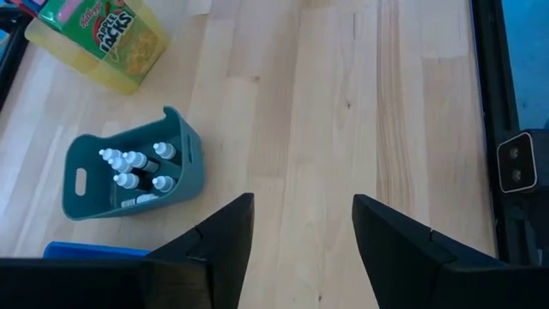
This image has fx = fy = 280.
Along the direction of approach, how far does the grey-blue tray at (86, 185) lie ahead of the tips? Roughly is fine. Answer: The grey-blue tray at (86, 185) is 20 cm ahead.
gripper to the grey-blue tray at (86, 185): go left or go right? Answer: That's left.
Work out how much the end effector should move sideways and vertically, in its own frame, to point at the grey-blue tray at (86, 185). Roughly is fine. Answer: Go 24 cm left and 9 cm down.
